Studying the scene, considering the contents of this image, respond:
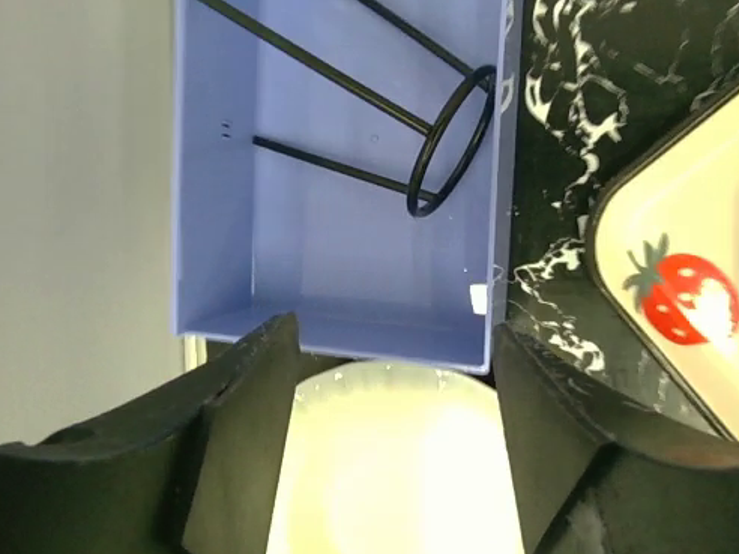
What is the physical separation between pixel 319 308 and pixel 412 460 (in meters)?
0.105

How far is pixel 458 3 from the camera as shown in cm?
31.7

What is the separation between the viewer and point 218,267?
1.125ft

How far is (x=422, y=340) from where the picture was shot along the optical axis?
0.311 m

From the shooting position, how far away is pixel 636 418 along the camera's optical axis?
3.25 inches

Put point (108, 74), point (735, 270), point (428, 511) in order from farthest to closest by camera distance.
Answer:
point (108, 74) > point (428, 511) > point (735, 270)

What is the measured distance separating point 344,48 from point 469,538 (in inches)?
11.49

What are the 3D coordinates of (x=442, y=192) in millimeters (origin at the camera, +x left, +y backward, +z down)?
(-41, -324, -47)

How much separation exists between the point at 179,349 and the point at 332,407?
0.150 meters

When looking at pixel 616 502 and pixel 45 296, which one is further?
pixel 45 296

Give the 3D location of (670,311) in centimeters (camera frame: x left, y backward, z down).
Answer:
(-15.6, -29.4, 1.8)

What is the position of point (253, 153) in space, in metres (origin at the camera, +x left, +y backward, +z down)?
(0.072, -0.364, -0.076)

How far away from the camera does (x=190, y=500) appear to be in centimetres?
7.5

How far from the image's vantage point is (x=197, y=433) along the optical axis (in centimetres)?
7.8

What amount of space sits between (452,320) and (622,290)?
0.093m

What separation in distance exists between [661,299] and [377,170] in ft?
0.561

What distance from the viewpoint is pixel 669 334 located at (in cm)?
29.1

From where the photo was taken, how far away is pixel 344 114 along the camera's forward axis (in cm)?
34.6

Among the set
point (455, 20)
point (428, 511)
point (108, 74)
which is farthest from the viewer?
point (108, 74)

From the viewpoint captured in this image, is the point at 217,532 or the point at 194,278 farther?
the point at 194,278

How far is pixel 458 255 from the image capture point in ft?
1.086

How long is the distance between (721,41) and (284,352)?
279 millimetres

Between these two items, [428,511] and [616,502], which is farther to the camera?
[428,511]
